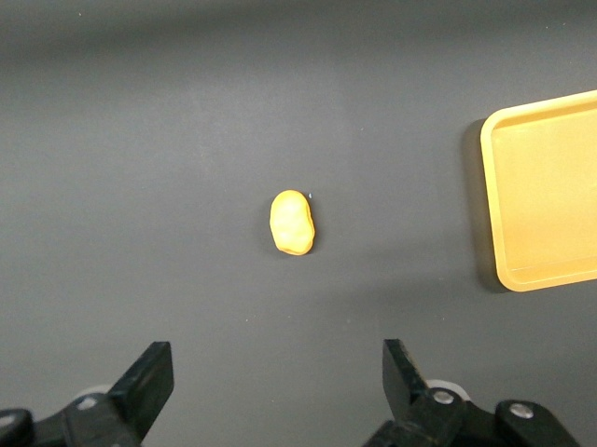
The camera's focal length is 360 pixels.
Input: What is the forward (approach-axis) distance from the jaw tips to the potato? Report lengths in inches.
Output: roughly 13.1 in
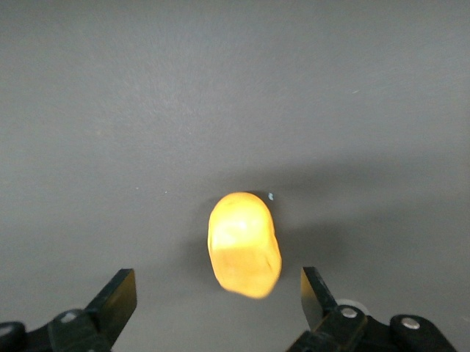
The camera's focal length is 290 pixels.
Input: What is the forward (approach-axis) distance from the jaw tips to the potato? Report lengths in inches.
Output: roughly 2.3 in
